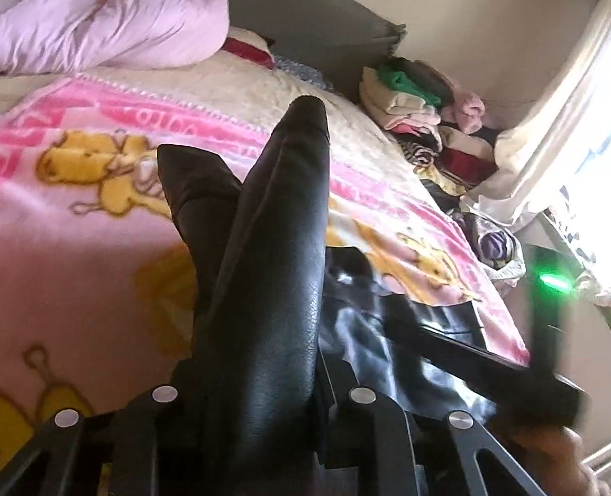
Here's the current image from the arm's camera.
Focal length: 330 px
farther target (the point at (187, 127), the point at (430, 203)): point at (430, 203)
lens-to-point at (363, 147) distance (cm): 108.5
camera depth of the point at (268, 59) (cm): 140.7
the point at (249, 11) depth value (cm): 145.7
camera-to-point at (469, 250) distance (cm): 81.4
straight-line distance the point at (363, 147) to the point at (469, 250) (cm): 50.6
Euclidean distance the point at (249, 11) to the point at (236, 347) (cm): 194.2
